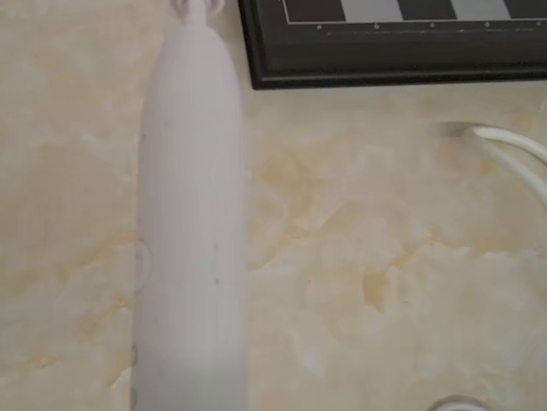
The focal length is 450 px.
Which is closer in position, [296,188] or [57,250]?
[57,250]

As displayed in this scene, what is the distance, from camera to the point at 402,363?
24.5 centimetres

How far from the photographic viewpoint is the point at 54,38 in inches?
10.53

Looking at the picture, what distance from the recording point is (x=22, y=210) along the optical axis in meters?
0.221

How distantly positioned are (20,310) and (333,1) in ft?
0.784

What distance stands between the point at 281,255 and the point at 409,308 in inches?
2.88

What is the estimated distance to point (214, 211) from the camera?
7.6cm

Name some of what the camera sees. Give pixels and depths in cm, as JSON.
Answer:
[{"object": "white plastic electric toothbrush", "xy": [192, 248], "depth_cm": 7.4}]

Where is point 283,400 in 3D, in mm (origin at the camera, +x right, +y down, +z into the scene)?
(3, 90, 221)

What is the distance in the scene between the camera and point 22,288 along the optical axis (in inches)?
8.14

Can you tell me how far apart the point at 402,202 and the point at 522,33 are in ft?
0.404

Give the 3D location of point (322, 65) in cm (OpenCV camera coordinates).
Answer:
(2.7, -8.0, 29.2)

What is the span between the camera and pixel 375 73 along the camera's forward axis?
30.9cm

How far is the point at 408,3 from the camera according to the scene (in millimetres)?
295

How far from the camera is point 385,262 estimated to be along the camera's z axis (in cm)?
26.5

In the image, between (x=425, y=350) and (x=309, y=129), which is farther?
(x=309, y=129)

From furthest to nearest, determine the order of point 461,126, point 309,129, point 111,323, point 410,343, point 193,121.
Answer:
point 461,126, point 309,129, point 410,343, point 111,323, point 193,121

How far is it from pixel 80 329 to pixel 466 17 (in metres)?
0.281
